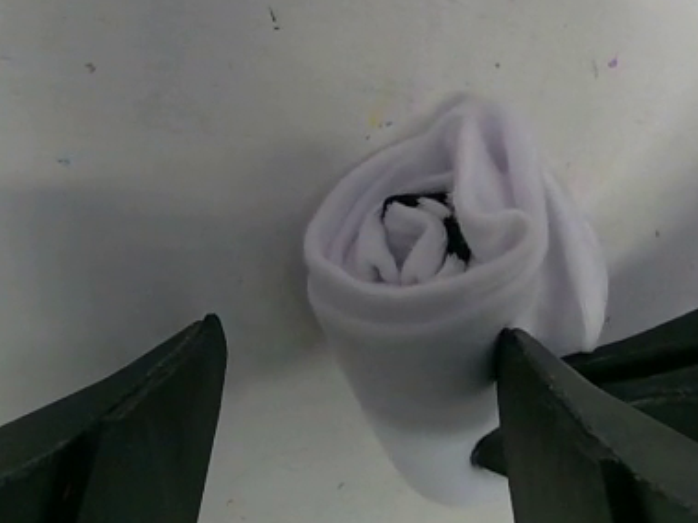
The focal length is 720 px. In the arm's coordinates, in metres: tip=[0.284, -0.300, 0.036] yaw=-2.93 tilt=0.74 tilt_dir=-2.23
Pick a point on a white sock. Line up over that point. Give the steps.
White sock: pixel (483, 249)
Going straight down, the gripper lands at: (340, 325)
Error right in the picture ≈ 0.029 m
Error up in the picture ≈ 0.015 m
Picture right, in the arm's axes = (cos(yaw), sin(yaw)) = (cos(-2.93), sin(-2.93)) = (-0.978, -0.210)
Picture up, in the arm's axes = (-sin(yaw), cos(yaw)) = (0.210, -0.978)
Move = error right × picture right + error up × picture up = 0.029 × (-0.978, -0.210) + 0.015 × (0.210, -0.978) = (-0.025, -0.021) m
Target = tip + move = (0.284, -0.300) + (-0.025, -0.021) = (0.259, -0.321) m
Length of the move = √((-0.025)² + (-0.021)²) = 0.033 m
Lined up already (within 0.02 m)? 0.033 ≥ 0.02, so no
